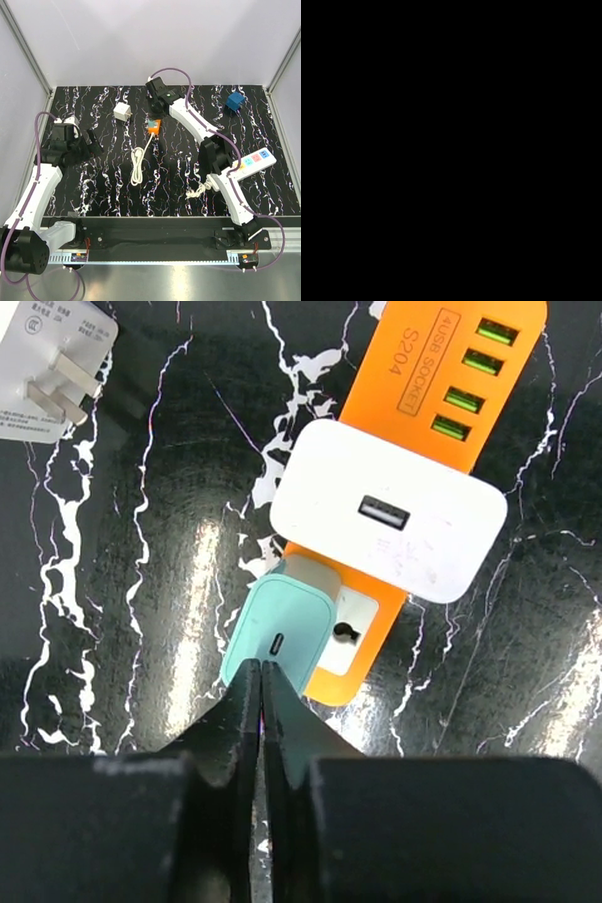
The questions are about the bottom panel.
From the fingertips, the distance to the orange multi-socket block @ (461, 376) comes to one hundred fifteen millimetres.
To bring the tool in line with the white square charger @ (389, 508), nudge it right.
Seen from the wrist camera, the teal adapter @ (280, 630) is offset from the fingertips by six millimetres to the right.
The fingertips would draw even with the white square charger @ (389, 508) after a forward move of fifteen millimetres.
